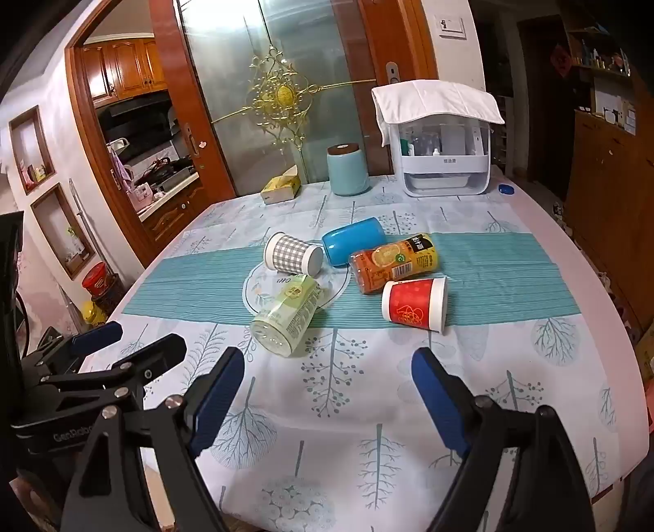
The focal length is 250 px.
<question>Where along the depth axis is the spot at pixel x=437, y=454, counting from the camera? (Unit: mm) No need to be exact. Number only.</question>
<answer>190</answer>
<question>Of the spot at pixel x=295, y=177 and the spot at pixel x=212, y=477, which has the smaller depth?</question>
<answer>spot at pixel x=212, y=477</answer>
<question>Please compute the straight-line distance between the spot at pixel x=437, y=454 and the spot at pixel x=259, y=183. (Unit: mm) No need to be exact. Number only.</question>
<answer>958</answer>
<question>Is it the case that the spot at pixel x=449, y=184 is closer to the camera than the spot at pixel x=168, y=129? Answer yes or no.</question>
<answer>yes</answer>
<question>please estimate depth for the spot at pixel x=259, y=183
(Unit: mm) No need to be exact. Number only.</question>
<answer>882</answer>
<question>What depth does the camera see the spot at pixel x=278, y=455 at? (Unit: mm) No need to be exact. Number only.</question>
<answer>222</answer>
